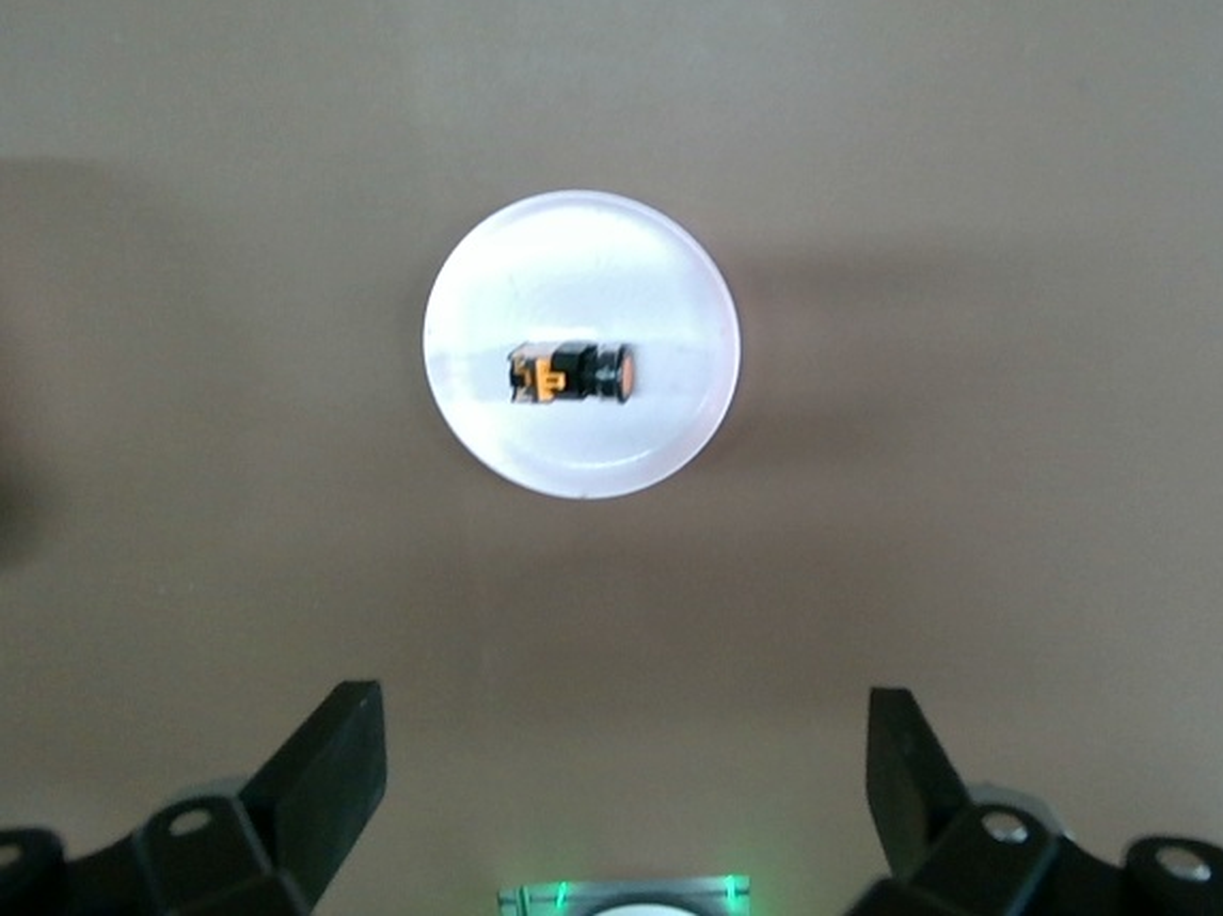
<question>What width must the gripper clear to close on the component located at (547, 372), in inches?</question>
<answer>1.2 in</answer>
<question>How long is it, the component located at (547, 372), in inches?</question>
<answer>2.8 in</answer>
